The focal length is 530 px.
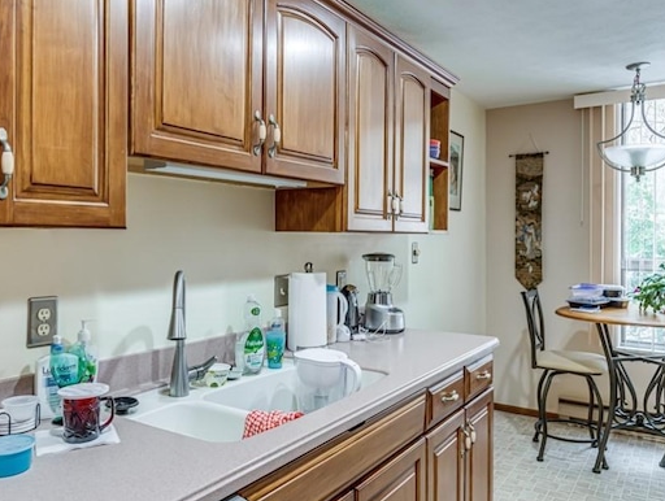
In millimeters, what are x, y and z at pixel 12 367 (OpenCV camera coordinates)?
(-783, 288, 1262)

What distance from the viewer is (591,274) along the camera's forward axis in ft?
12.9

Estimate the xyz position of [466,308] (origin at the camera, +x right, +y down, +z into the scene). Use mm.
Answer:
(1018, 439, 4079)

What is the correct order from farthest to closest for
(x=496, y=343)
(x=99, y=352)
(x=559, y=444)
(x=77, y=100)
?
(x=559, y=444) > (x=496, y=343) > (x=99, y=352) > (x=77, y=100)

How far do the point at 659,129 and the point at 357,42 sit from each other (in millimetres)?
2826

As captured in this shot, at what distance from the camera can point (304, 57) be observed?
1714mm

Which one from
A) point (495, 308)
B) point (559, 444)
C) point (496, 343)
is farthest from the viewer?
point (495, 308)

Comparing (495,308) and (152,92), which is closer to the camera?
(152,92)

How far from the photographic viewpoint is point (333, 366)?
171cm

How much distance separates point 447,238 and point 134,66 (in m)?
2.90

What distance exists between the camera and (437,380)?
1.88m

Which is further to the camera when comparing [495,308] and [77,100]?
[495,308]

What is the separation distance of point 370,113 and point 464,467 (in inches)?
56.8

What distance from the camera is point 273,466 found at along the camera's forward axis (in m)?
1.11

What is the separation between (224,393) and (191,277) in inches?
15.6

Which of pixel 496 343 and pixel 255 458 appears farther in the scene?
pixel 496 343

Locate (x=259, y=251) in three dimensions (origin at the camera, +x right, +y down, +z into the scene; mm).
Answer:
(-286, 2, 2044)

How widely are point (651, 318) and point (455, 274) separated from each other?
4.04ft

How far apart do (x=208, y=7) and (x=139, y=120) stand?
0.40 meters

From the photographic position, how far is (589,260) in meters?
3.95

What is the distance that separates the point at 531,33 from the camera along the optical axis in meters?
2.69

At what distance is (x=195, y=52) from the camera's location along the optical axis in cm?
131

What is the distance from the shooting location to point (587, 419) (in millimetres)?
3850
